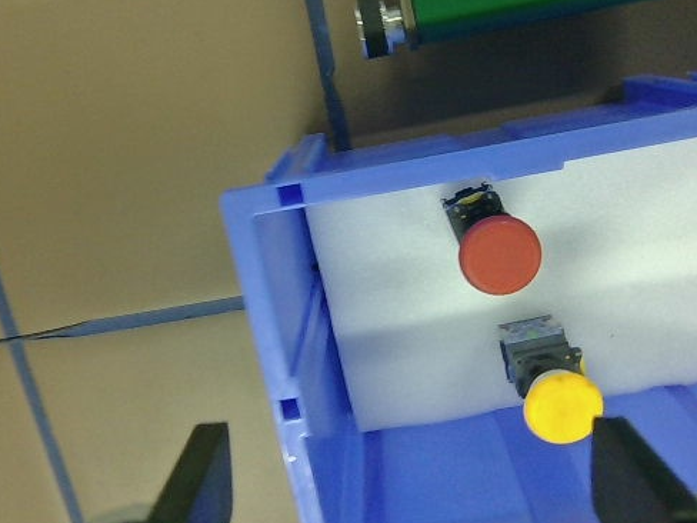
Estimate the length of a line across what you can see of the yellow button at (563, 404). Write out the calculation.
Real size ≈ 3.7 cm
Edge pixels: (544, 438), (581, 374)
Size in the image = √((581 − 544)² + (438 − 374)²) = 74 px
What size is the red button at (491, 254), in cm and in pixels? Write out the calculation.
Real size ≈ 3.8 cm
Edge pixels: (459, 254), (540, 254)
Size in the image = 540 − 459 = 81 px
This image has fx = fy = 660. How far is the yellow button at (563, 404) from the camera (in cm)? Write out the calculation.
Distance from the camera = focal length × real size / size in the image = 660 × 3.7 / 74 = 33.0 cm
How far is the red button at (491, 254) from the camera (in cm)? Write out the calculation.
Distance from the camera = focal length × real size / size in the image = 660 × 3.8 / 81 = 31.0 cm
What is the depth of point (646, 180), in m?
0.375
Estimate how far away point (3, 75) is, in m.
0.399
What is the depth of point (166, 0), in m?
0.386
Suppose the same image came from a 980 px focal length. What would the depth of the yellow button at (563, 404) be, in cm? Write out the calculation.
Distance from the camera = focal length × real size / size in the image = 980 × 3.7 / 74 = 49.0 cm
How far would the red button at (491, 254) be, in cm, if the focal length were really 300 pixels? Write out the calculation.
Distance from the camera = focal length × real size / size in the image = 300 × 3.8 / 81 = 14.1 cm
